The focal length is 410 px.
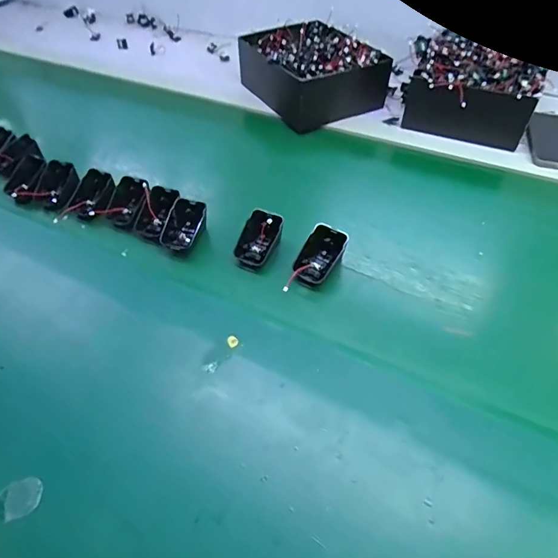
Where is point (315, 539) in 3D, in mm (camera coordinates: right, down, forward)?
(28, 200, 321)

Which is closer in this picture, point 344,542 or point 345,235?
point 344,542

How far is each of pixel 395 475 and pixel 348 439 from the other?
0.045 m

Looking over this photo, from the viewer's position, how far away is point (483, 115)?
0.602 meters

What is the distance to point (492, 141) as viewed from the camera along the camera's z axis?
2.060 feet

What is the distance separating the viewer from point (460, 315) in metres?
0.450

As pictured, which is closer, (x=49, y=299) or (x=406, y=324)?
(x=406, y=324)

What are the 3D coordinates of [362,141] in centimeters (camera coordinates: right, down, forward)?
(15.7, -25.7, 76.7)

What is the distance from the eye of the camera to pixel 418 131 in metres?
0.665

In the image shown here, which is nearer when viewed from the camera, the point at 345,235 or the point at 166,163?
the point at 345,235

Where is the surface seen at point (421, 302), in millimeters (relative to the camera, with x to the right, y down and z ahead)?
(156, 25, 456)

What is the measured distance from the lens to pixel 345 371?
1.318 feet

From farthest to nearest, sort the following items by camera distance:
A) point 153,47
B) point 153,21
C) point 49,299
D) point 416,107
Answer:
point 153,21
point 153,47
point 416,107
point 49,299

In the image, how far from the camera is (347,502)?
0.331m

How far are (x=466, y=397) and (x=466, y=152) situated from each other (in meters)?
0.443

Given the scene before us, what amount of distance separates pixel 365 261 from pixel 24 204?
0.482 metres

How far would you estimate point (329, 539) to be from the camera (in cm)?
32.1

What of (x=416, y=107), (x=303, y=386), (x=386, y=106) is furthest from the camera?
(x=386, y=106)

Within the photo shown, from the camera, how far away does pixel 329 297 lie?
1.516ft

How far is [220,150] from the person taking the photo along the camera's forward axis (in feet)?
2.344

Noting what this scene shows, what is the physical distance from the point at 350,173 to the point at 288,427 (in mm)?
551

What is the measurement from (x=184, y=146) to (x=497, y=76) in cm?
49.8

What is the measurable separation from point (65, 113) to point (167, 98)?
0.533 m
